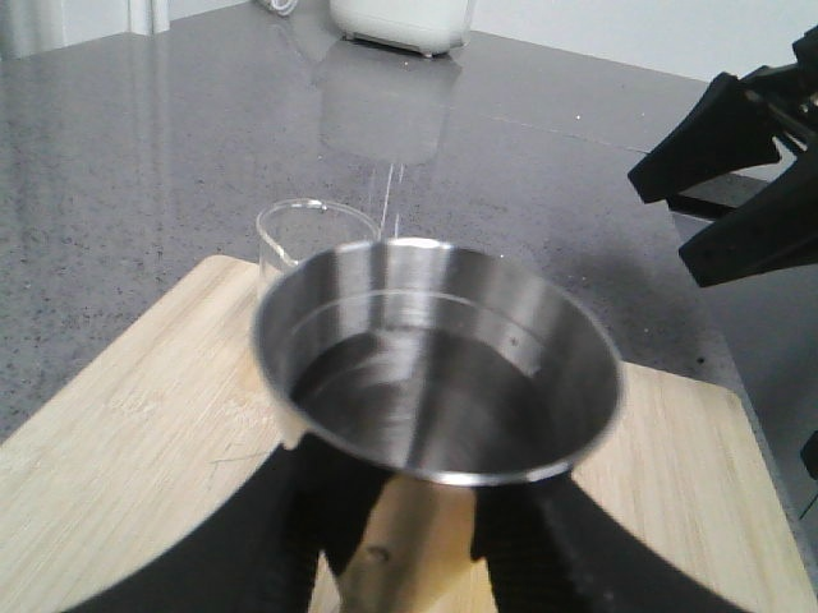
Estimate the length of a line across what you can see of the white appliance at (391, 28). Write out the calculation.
Actual size ≈ 18.6 cm
Opposite edges: (341, 28), (468, 28)
Size in the image = 468 - 341 = 127 px
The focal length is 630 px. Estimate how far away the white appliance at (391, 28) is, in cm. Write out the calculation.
Depth = focal length · actual size / size in the image = 630 · 18.6 / 127 = 92.3 cm
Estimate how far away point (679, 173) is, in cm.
34.6
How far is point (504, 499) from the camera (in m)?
0.075
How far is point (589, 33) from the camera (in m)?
1.196
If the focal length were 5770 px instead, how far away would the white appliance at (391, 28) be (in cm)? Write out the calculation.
Depth = focal length · actual size / size in the image = 5770 · 18.6 / 127 = 845.1 cm
